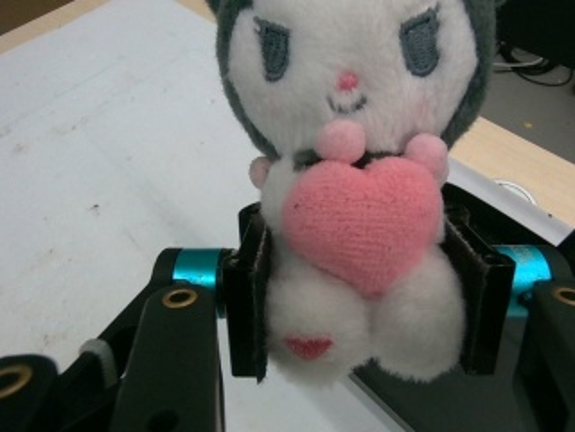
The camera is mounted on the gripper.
Q1. From the camera's viewpoint, is the spot at pixel column 263, row 332 closer in than the spot at pixel column 35, row 301? True or false?
A1. True

Q2. Estimate the real-world distance between the spot at pixel column 0, row 189 and the spot at pixel column 313, row 229. Give it in cm.
A2. ~40.5 centimetres

Q3. Does the photo show a plush toy? True or false?
A3. True

